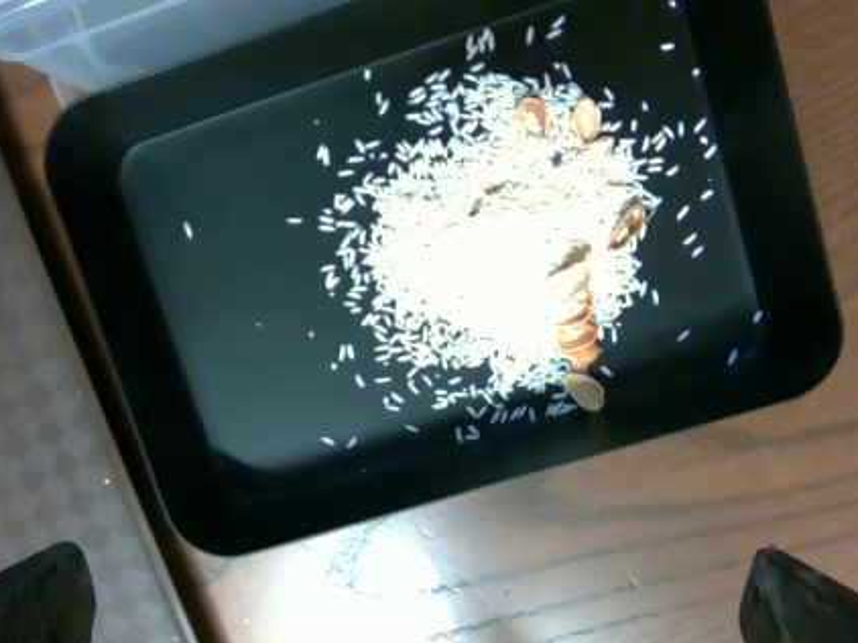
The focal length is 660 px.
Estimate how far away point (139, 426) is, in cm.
26.5
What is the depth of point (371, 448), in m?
0.299
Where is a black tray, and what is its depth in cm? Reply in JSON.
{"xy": [112, 163], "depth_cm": 28.2}
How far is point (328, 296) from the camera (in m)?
0.290
